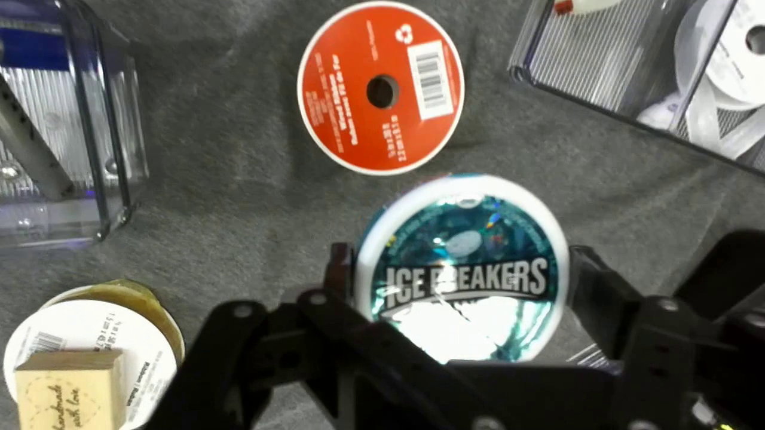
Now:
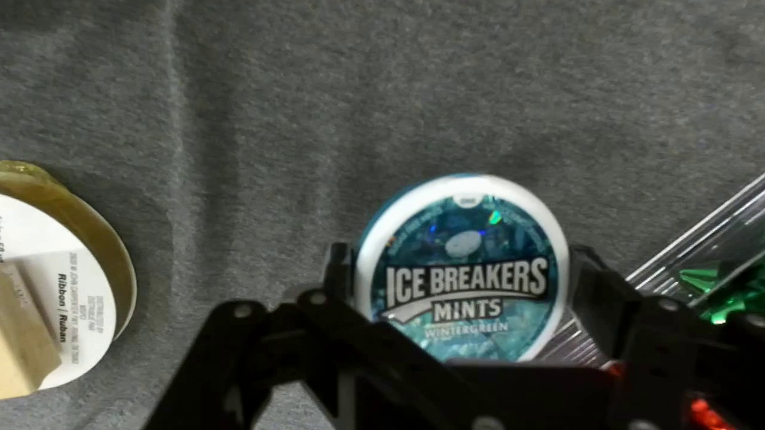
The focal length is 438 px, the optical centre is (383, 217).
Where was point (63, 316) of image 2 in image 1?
[136, 389]
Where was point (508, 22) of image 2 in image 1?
hidden
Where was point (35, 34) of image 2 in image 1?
[177, 215]
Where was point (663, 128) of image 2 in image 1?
hidden
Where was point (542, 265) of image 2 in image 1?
moved
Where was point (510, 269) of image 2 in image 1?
moved
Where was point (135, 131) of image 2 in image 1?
[217, 277]
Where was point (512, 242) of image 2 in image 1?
moved
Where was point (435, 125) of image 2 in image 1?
hidden
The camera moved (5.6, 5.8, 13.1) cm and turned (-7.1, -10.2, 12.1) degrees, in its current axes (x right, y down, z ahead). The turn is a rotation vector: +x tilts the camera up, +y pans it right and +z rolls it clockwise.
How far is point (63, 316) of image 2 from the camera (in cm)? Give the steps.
Same point in image 1: (136, 389)
Lens distortion: small
Corrected for the turn = (136, 389) rotated by (7.1, 10.2, -12.1) degrees = (268, 354)
Disparity in x = 268 − 63 = 205 px
Pixels from centre = 268 − 383 = -115 px
Depth = (focal length × move right − pixels from centre × move ahead) ÷ disparity = (438 × 5.6 − (-115) × 13.1) ÷ 205 = (2452.8 − (-1506.5)) ÷ 205 = 3959.3 ÷ 205 = 19.3 cm
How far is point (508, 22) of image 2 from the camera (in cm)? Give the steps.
Same point in image 1: hidden, so can't triangulate
Estimated depth ≈ 17.2 cm
